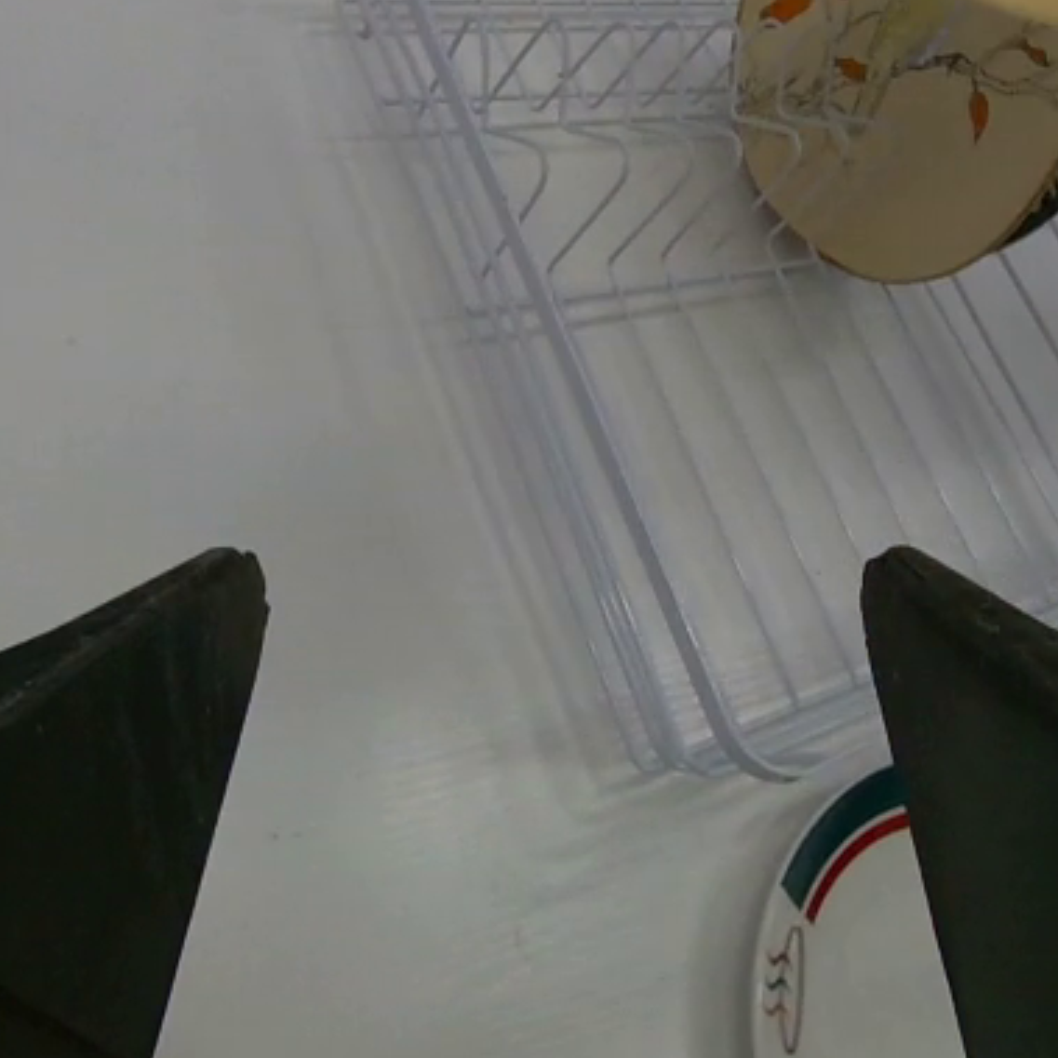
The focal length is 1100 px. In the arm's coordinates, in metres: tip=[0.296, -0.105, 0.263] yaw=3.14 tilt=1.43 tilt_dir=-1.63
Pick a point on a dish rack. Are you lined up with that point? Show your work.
Dish rack: at (724, 417)
Spot straight below the gripper: (314, 856)
Offset right in the picture ≈ 0.158 m
Offset up in the picture ≈ 0.197 m
Picture right, in the arm's axes = (cos(yaw), sin(yaw)) = (cos(3.14), sin(3.14)) = (-1.000, 0.002)
Picture up, in the arm's axes = (-sin(yaw), cos(yaw)) = (-0.002, -1.000)
Move = offset right × picture right + offset up × picture up = 0.158 × (-1.000, 0.002) + 0.197 × (-0.002, -1.000) = (-0.158, -0.197) m
Target = tip + move = (0.296, -0.105) + (-0.158, -0.197) = (0.138, -0.302) m
Distance to move = √((-0.158)² + (-0.197)²) = 0.253 m
Lined up (within 0.02 m)? 0.253 ≥ 0.02, so no
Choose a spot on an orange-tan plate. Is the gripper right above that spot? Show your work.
Orange-tan plate: at (922, 124)
Spot straight below the gripper: (314, 856)
Offset right in the picture ≈ 0.215 m
Offset up in the picture ≈ 0.304 m
Picture right, in the arm's axes = (cos(yaw), sin(yaw)) = (cos(3.14), sin(3.14)) = (-1.000, 0.002)
Picture up, in the arm's axes = (-sin(yaw), cos(yaw)) = (-0.002, -1.000)
Move = offset right × picture right + offset up × picture up = 0.215 × (-1.000, 0.002) + 0.304 × (-0.002, -1.000) = (-0.216, -0.304) m
Target = tip + move = (0.296, -0.105) + (-0.216, -0.304) = (0.080, -0.409) m
Distance to move = √((-0.216)² + (-0.304)²) = 0.373 m
Lined up (within 0.02 m)? 0.373 ≥ 0.02, so no
